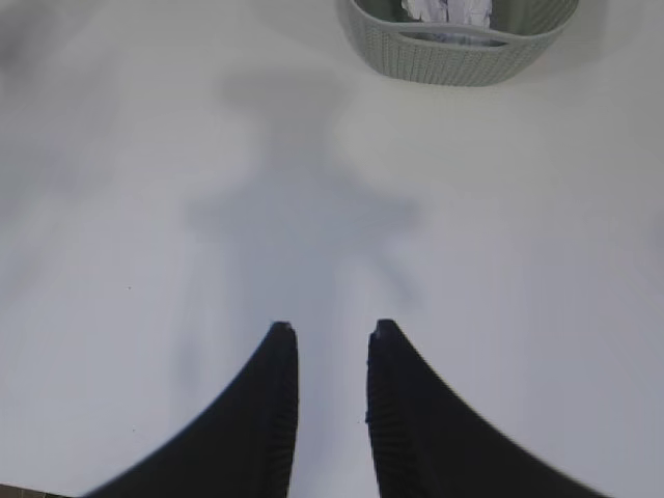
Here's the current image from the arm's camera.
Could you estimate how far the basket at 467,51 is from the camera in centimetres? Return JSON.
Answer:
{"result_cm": 32}
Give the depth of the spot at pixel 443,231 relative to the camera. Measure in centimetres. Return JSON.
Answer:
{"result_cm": 38}
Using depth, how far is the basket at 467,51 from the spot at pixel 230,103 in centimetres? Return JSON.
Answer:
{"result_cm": 19}
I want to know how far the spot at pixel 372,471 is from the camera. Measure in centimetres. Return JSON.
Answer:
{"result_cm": 35}
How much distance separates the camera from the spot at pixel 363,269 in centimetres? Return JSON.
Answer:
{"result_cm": 38}
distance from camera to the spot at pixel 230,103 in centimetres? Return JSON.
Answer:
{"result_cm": 41}
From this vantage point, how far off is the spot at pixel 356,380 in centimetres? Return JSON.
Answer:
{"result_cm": 36}
